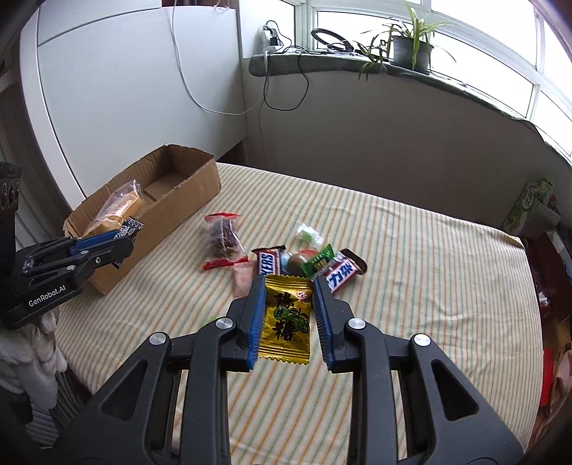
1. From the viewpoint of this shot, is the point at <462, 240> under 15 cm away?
no
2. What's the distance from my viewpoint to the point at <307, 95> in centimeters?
approximately 60.5 cm
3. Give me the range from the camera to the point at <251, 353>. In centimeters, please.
approximately 6.7 cm
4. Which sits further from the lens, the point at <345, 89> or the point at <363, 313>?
the point at <345, 89>
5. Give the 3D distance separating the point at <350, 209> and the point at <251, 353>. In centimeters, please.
approximately 27.7 cm
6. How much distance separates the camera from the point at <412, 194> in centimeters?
approximately 67.6 cm
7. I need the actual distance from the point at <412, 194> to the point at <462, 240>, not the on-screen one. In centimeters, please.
approximately 46.6 cm
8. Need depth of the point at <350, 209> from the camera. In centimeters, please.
approximately 31.4 cm
